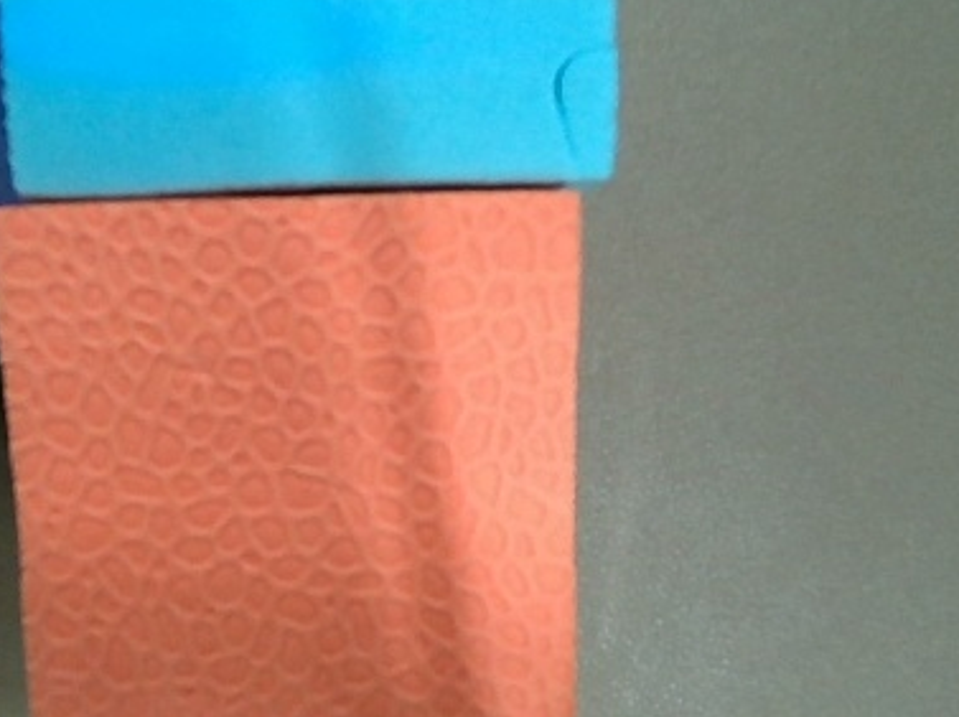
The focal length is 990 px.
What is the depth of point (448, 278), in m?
0.10
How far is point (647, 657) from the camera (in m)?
0.17
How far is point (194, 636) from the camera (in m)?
0.10
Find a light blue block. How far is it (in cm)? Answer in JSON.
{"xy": [248, 3], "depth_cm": 9.6}
